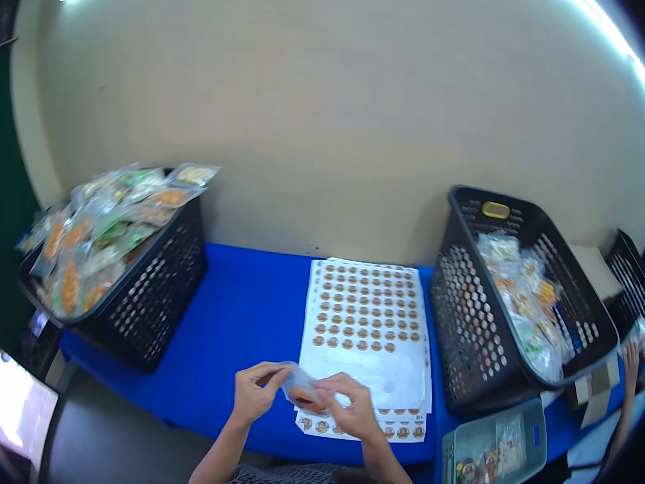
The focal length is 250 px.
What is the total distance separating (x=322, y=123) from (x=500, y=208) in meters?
0.60

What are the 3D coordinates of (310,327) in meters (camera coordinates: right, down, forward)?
(-0.031, 0.235, 0.649)

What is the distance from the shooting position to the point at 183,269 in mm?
573

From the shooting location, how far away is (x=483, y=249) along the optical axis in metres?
0.65

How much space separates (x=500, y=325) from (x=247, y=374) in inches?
15.55

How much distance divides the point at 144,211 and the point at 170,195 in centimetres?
7.7

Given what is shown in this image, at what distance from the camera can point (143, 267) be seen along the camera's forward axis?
1.271 ft

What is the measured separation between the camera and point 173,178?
1.897 feet

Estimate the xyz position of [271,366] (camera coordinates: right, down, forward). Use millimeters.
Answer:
(-67, 171, 303)

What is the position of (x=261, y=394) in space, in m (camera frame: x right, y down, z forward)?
(-0.079, 0.209, 0.285)

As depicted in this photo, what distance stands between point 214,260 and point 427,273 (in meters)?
0.74

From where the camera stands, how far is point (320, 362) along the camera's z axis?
57.0 cm

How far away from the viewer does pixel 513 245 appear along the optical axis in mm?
627

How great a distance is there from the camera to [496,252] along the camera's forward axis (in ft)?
2.12

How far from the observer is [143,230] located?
0.43 metres

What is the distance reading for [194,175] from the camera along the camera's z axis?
1.863 ft
